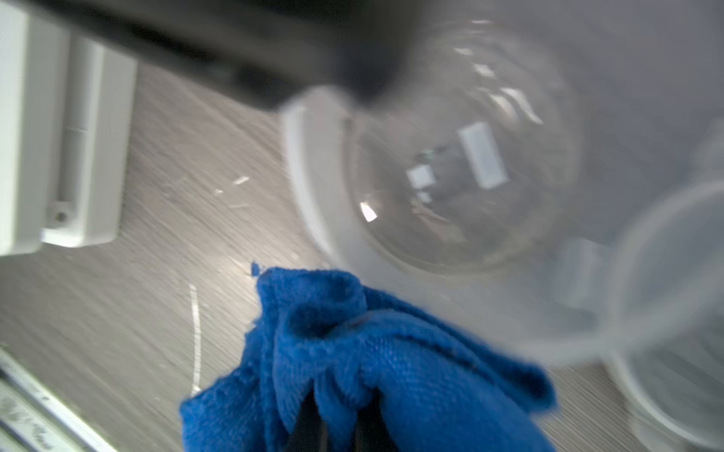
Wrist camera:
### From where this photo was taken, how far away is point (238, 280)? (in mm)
173 mm

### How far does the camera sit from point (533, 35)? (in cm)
15.3 cm

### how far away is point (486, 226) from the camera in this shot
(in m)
0.160 m

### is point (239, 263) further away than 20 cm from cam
no

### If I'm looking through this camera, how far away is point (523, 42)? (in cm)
15.3 cm

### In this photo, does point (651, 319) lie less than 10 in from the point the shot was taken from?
yes

